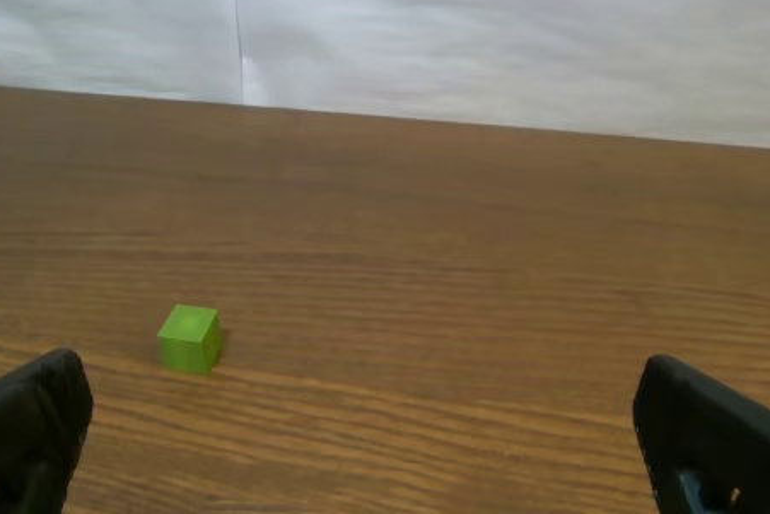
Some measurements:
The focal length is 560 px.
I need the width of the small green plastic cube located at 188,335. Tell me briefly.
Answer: Probably around 0.033 m.
